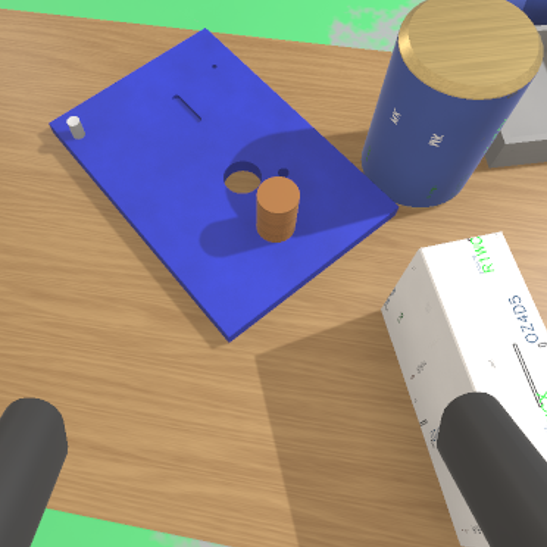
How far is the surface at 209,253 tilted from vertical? 90 deg
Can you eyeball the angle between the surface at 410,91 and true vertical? 0 deg
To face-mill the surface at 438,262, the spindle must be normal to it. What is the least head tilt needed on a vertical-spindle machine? 0 deg
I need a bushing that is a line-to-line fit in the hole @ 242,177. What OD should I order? 3cm
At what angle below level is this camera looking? 65 deg
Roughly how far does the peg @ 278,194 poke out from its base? 4cm
